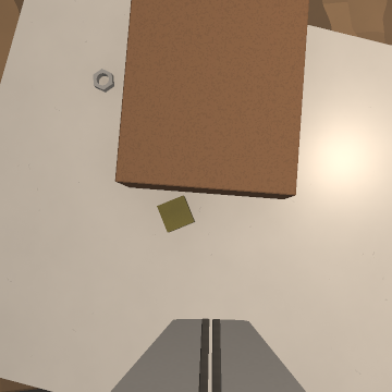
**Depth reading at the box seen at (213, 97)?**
36.3 centimeters

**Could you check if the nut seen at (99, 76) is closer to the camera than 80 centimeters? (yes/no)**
yes

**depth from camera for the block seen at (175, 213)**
39.9 centimeters

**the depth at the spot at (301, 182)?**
42.0 centimeters

